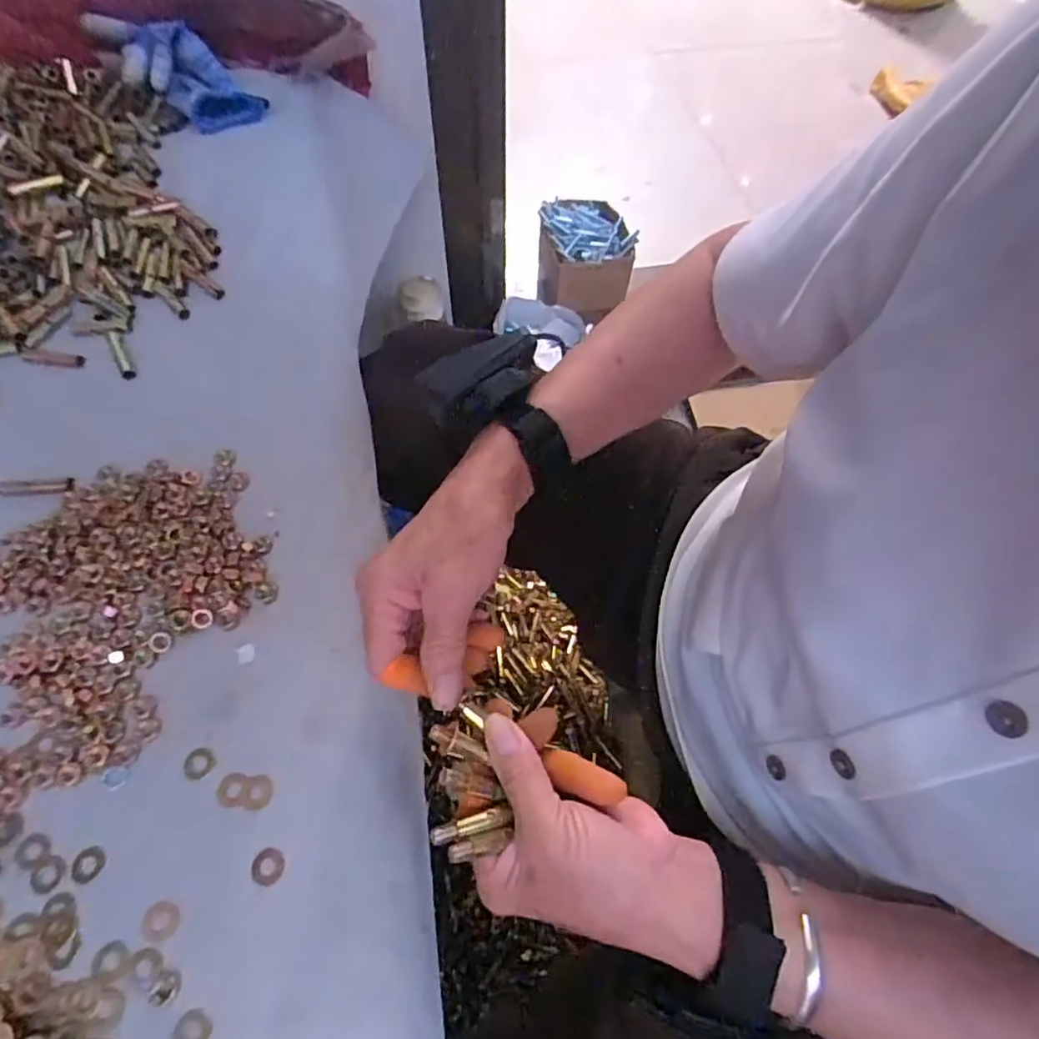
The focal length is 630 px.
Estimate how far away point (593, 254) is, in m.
1.10
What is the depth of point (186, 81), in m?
0.59
